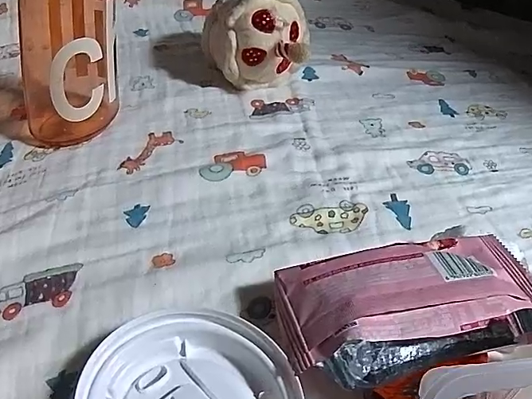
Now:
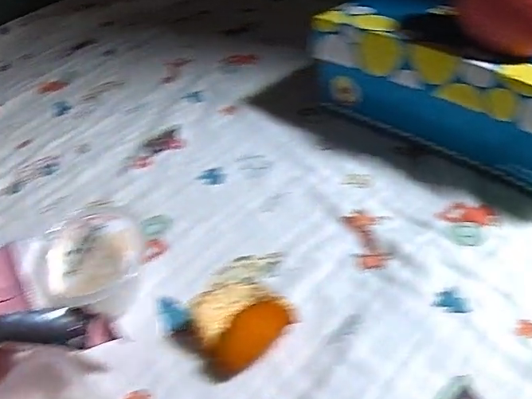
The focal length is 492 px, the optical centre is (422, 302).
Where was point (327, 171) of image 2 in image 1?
out of view
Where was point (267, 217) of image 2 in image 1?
out of view
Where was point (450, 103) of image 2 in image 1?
out of view
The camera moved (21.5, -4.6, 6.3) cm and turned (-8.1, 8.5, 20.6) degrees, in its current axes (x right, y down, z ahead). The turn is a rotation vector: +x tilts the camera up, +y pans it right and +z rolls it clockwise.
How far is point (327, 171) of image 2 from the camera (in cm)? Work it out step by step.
In image 1: out of view, so can't triangulate
Depth ≈ 32.3 cm
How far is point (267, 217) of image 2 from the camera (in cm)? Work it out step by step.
In image 1: out of view, so can't triangulate
Depth ≈ 28.9 cm
